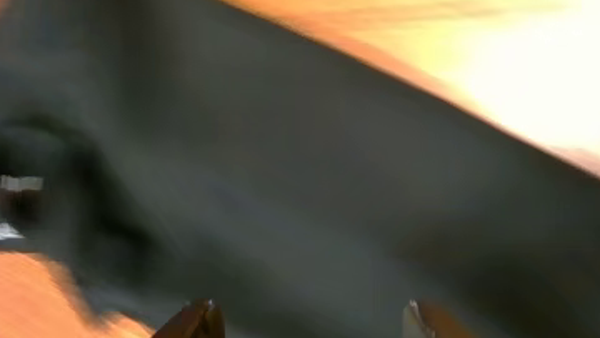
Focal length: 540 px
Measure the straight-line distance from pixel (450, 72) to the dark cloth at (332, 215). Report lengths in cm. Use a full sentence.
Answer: A string stretched from pixel (450, 72) to the dark cloth at (332, 215) would measure 7.9 cm.
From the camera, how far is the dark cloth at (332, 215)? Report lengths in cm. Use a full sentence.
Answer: In camera coordinates, the dark cloth at (332, 215) has a depth of 23.8 cm.
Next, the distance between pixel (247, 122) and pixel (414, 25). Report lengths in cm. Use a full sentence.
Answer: Pixel (247, 122) and pixel (414, 25) sit about 9.1 cm from each other.
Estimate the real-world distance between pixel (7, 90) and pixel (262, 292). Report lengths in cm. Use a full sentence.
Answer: Measured point to point, pixel (7, 90) and pixel (262, 292) are 18.9 cm apart.
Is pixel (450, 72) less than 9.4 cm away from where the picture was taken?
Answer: no
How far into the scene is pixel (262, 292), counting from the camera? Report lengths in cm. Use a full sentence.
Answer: The distance from the camera to pixel (262, 292) is 25.8 cm.
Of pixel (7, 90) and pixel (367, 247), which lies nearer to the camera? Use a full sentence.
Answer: Between pixel (367, 247) and pixel (7, 90), the nearer to the camera turns out to be pixel (367, 247).
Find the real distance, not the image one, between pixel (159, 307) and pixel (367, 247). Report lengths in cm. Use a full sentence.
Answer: Measured point to point, pixel (159, 307) and pixel (367, 247) are 12.5 cm apart.
